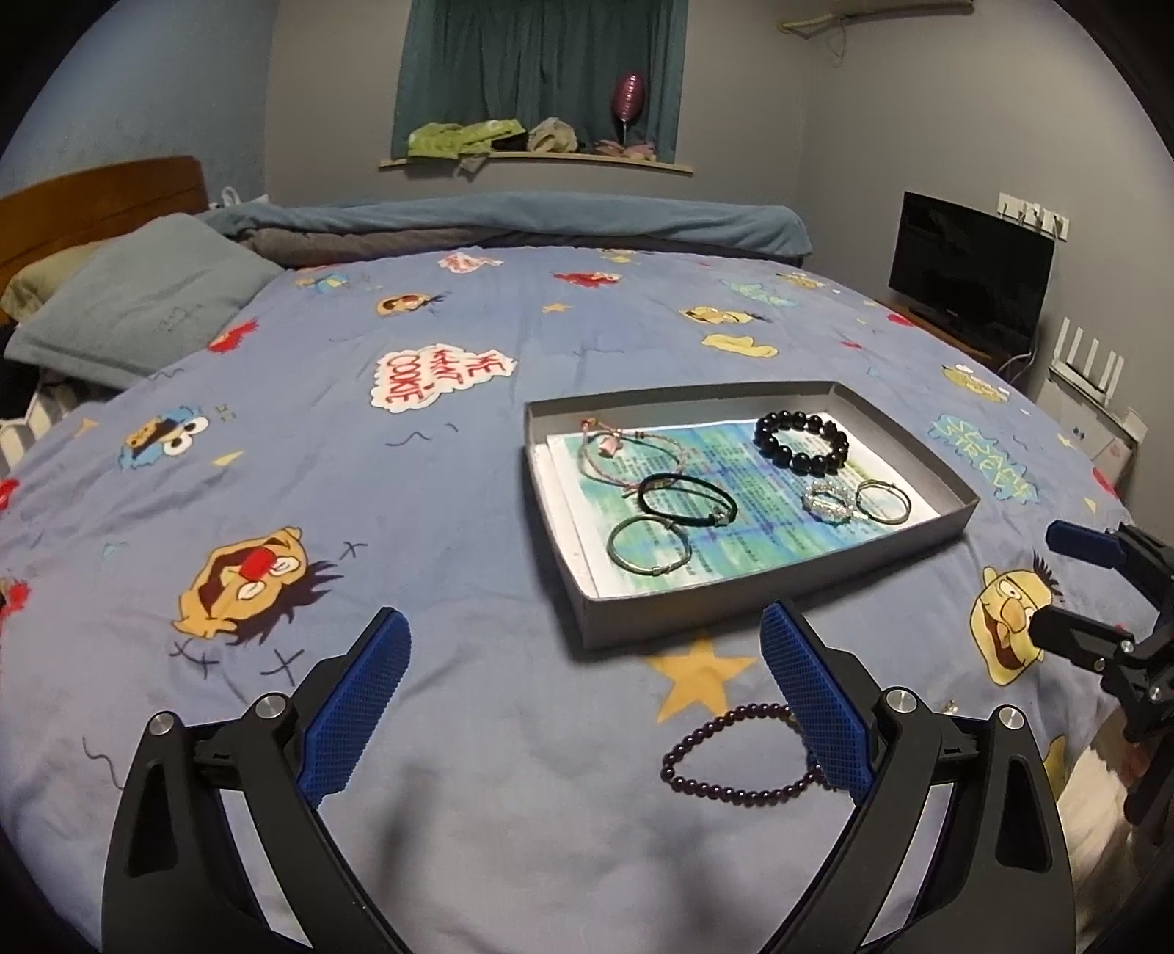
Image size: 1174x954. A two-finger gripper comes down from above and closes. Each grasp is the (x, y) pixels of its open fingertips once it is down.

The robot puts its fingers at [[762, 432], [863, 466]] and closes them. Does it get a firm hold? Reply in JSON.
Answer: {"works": false, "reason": "finger_hits_object"}

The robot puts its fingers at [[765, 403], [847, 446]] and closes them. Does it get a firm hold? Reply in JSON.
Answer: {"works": false, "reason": "blocked"}

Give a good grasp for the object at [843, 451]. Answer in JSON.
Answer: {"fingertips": [[751, 424], [850, 460]]}

